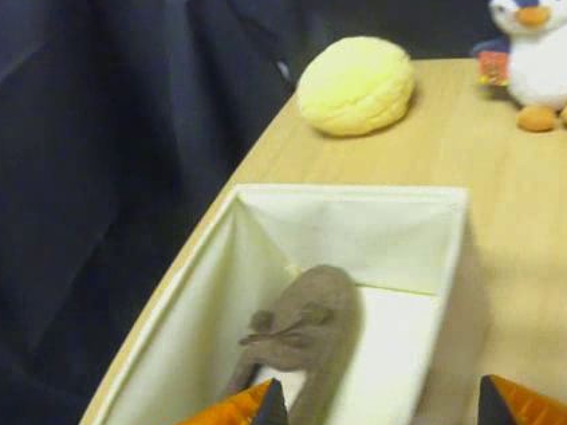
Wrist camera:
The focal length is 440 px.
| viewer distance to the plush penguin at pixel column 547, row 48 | 40.8 cm |
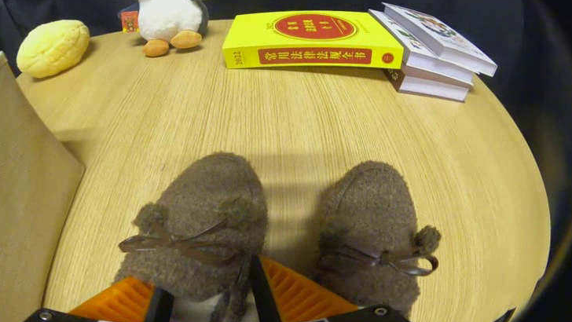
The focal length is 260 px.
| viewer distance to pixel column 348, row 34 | 34.7 cm |
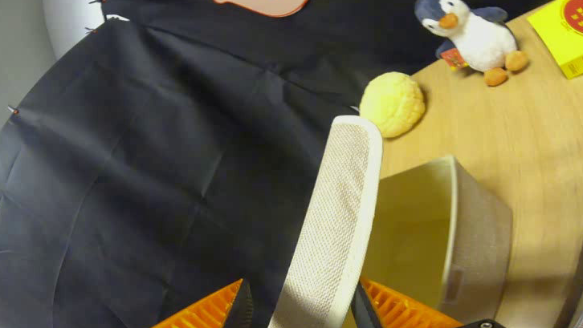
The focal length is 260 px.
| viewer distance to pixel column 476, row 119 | 32.3 cm |
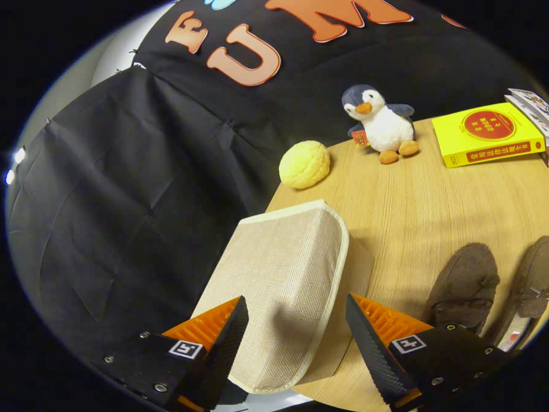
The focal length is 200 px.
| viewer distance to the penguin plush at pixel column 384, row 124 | 35.2 cm |
